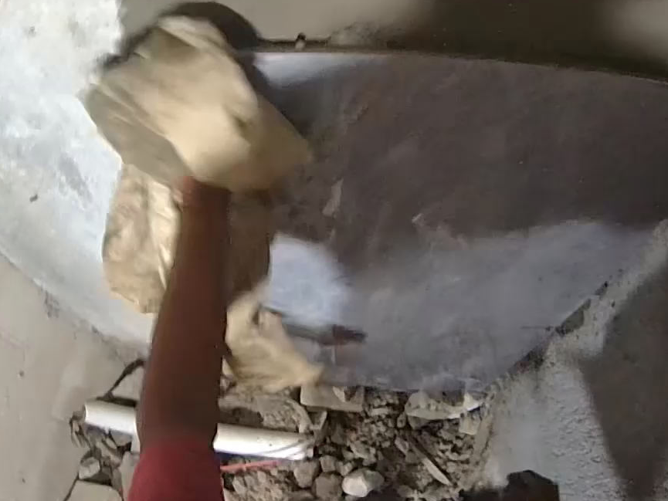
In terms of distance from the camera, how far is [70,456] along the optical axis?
1393 millimetres

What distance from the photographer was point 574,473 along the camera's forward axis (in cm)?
69.8

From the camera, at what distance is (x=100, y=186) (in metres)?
0.621

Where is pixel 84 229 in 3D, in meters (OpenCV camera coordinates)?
(-0.436, -0.029, 0.756)

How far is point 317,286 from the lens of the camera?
2.609 ft

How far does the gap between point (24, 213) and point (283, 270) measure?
0.503 m

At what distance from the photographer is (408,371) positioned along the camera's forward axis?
5.229 feet

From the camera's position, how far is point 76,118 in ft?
1.570

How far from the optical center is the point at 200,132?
0.325 metres

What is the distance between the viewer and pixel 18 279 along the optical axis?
104.3cm

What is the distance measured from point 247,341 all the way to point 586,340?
2.086 ft

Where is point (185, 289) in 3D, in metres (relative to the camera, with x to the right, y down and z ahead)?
(-0.125, 0.035, 0.390)

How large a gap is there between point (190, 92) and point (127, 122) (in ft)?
0.240

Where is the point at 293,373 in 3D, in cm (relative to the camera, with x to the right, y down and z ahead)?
(-7.5, 24.6, 92.6)

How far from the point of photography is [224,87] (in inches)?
12.38
